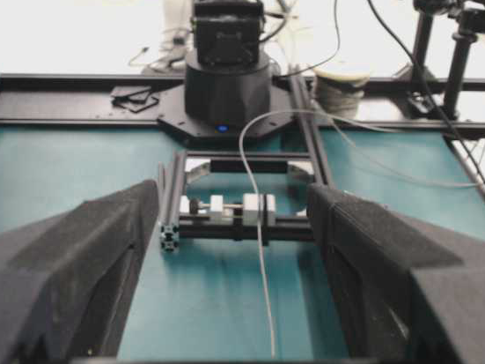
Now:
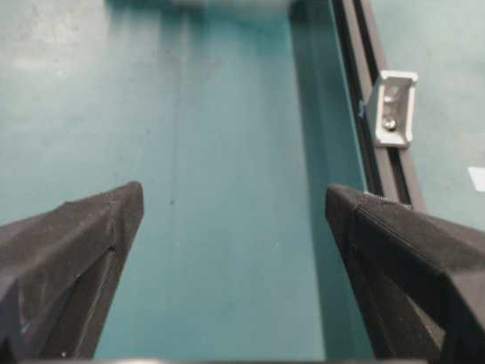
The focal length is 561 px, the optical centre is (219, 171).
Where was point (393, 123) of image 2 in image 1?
hidden
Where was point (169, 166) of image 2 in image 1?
out of view
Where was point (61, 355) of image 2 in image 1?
on the gripper
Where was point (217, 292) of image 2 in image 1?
out of view
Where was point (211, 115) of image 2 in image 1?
[245, 348]
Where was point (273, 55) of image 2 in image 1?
[288, 296]
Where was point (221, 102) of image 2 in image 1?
[252, 337]
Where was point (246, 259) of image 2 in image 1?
out of view
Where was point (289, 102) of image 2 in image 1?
[301, 334]
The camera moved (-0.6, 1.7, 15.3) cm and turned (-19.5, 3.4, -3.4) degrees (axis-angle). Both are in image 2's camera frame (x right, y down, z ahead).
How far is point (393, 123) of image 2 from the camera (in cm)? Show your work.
In image 1: hidden, so can't triangulate
Estimated depth ≈ 29.5 cm
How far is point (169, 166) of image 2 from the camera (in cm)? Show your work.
In image 1: out of view, so can't triangulate
Estimated depth ≈ 31.3 cm
